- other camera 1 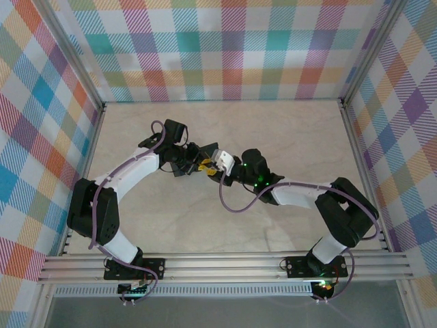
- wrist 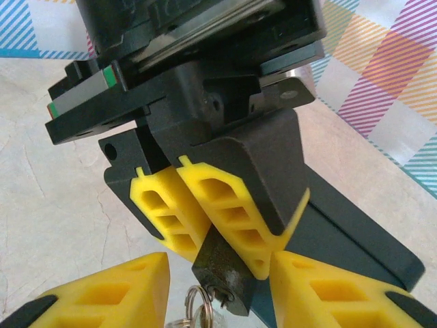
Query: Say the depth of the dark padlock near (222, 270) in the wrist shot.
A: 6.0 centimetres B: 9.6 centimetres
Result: B
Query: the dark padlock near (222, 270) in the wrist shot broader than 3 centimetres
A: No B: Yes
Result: A
